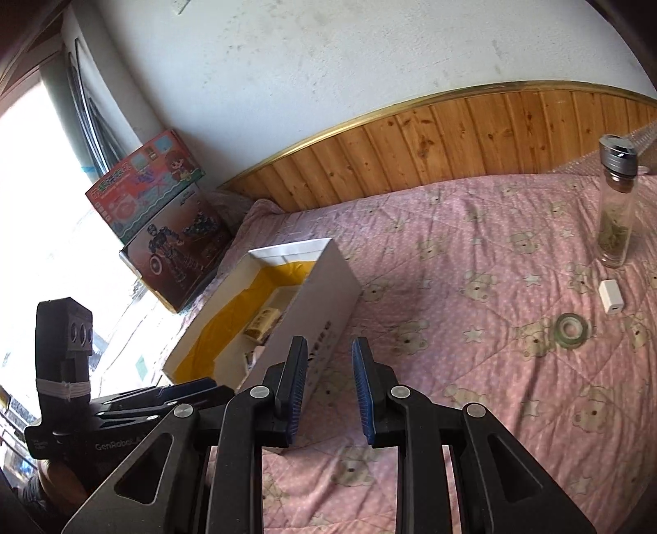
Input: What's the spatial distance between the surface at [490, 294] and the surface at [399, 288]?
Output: 0.151 m
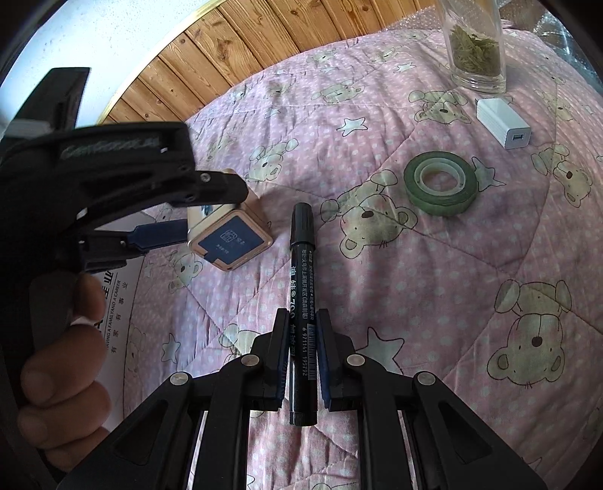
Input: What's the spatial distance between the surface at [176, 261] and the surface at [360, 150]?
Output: 0.206 m
